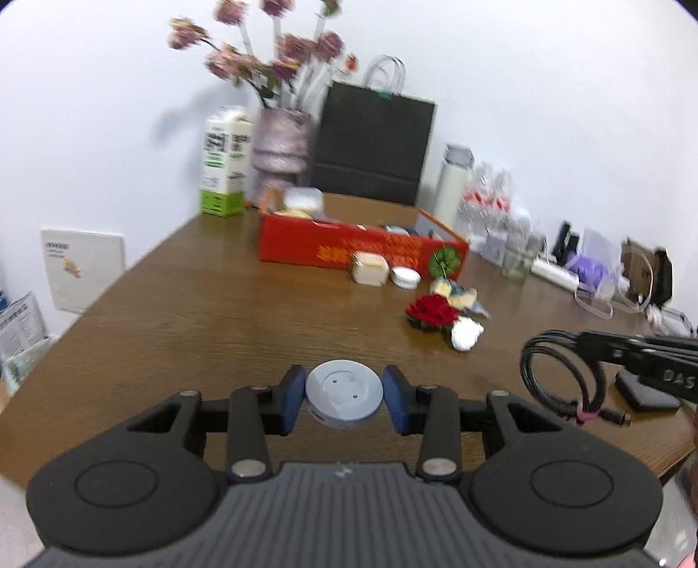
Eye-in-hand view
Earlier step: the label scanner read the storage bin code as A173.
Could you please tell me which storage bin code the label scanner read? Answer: The label scanner read the storage bin code A173.
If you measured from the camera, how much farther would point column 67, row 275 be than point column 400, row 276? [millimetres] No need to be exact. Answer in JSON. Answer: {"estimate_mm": 397}
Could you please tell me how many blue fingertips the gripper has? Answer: Two blue fingertips.
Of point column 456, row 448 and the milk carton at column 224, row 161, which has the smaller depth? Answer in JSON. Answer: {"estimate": "point column 456, row 448"}
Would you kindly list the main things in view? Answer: In view are a wooden table, a red open box, a vase of flowers, a black bag, a carton, bottles, a coiled black cable and a round pale disc in a gripper.
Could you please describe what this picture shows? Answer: A robot gripper holds a round pale disc in front of a wooden table with a red box, flowers, a black bag and various other items on it.
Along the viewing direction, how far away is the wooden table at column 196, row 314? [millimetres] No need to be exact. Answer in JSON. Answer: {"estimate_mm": 315}
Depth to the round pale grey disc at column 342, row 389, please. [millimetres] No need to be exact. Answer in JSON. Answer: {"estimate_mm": 128}
